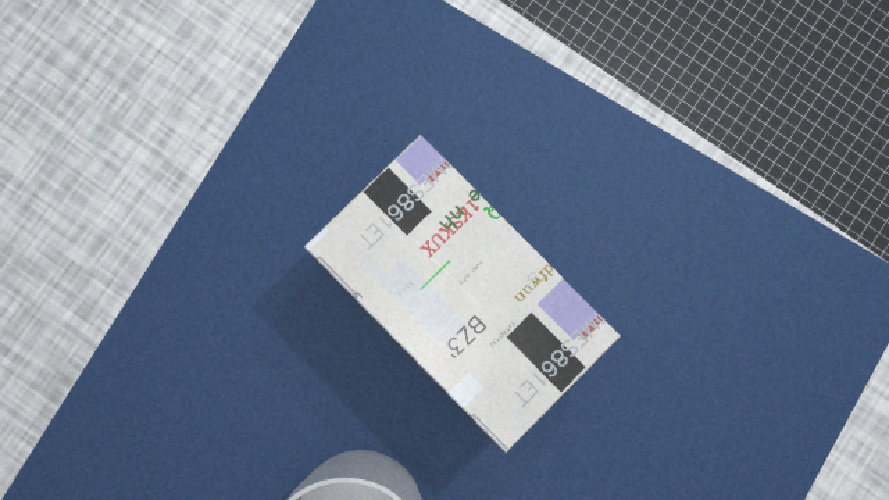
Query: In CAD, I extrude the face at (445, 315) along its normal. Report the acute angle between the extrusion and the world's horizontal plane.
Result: 90 deg
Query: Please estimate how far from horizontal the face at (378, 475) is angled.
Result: 88 deg
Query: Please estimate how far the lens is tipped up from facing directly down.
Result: 4 deg
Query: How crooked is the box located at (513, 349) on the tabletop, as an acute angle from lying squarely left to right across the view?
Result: 45 deg
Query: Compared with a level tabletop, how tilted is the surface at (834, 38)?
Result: 0 deg
